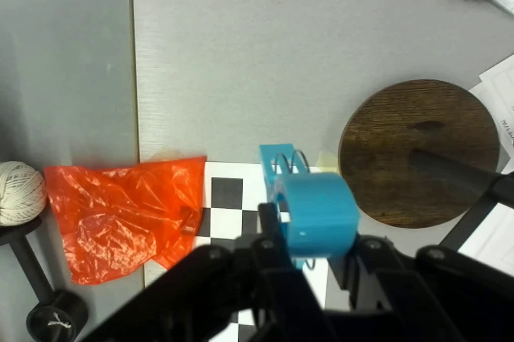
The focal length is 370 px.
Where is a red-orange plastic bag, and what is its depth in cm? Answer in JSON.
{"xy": [116, 216], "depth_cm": 46.5}
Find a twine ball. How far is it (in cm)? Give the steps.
Position in the image: (9, 192)
Endpoints: (6, 162), (10, 225)
Size in the image = √((10 - 6)² + (225 - 162)²) = 63 px
Physical size ≈ 7.6 cm
Depth = focal length · physical size / size in the image = 370 · 7.6 / 63 = 44.6 cm
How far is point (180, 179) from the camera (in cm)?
45.2
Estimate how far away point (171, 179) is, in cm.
45.4
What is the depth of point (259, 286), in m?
0.107
